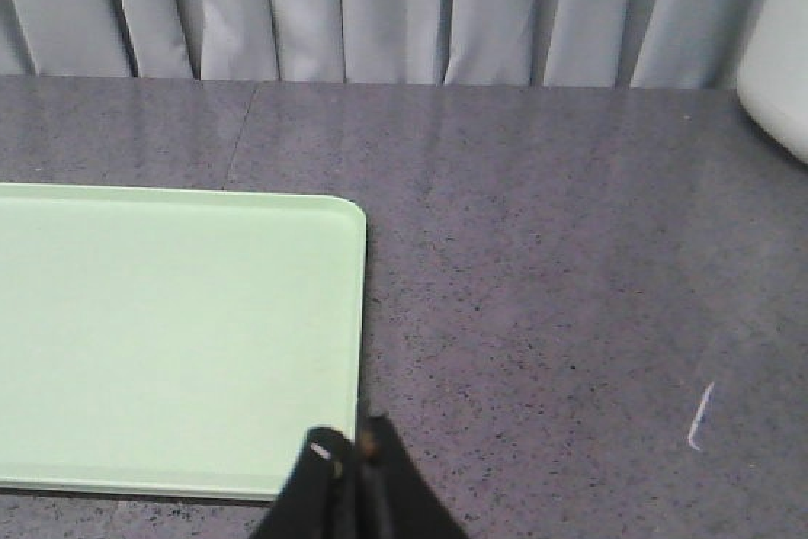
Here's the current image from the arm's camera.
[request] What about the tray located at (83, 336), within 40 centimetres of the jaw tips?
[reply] yes
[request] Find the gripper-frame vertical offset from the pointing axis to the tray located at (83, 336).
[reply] down by 10.9 centimetres
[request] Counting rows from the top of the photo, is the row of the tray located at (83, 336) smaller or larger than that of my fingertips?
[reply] smaller
